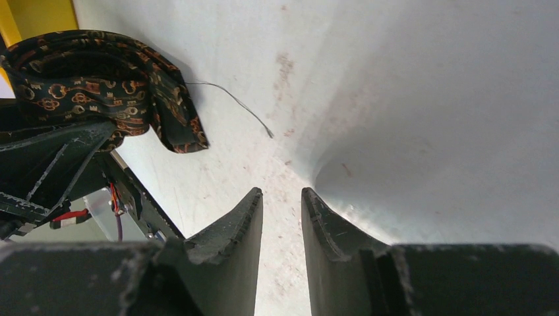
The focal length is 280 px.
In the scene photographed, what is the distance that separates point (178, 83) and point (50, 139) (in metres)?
0.10

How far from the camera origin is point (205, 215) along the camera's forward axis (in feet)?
0.87

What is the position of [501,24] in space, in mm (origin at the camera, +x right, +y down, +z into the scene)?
(59, -36, 76)

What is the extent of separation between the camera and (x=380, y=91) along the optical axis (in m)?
0.11

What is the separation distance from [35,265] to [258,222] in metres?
0.10

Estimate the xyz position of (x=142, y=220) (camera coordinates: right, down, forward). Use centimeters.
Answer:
(-20.8, 9.3, 42.2)

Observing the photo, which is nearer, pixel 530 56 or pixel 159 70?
pixel 530 56

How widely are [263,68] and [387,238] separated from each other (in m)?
0.10

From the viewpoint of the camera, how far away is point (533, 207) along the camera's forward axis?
8.8 cm

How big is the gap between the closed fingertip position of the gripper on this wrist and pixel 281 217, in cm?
3.9

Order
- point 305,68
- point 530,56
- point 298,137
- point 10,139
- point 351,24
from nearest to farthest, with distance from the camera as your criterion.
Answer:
point 530,56 → point 351,24 → point 305,68 → point 298,137 → point 10,139

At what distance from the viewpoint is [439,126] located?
3.82 inches

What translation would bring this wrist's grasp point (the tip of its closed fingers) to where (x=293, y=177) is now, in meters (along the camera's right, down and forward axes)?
(0.007, -0.007, 0.010)

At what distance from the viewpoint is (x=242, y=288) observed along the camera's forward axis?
0.271 feet

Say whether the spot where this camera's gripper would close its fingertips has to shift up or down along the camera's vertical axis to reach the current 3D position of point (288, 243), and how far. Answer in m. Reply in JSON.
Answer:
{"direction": "down", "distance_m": 0.039}

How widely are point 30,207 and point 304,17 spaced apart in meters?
0.21

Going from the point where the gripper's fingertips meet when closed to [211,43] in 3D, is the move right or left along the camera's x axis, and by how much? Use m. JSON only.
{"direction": "left", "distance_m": 0.039}

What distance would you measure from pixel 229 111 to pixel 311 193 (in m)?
0.08

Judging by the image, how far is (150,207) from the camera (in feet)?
1.24

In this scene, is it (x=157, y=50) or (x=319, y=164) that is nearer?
(x=319, y=164)

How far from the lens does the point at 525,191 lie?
0.287 feet

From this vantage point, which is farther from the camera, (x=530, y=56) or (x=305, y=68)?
(x=305, y=68)

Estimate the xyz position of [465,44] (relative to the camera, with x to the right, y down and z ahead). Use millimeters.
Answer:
(54, -34, 83)

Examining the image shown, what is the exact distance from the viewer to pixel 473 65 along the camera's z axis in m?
0.08

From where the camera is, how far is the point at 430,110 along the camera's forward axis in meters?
0.10

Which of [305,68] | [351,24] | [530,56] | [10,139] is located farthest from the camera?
[10,139]

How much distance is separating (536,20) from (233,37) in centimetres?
12.0
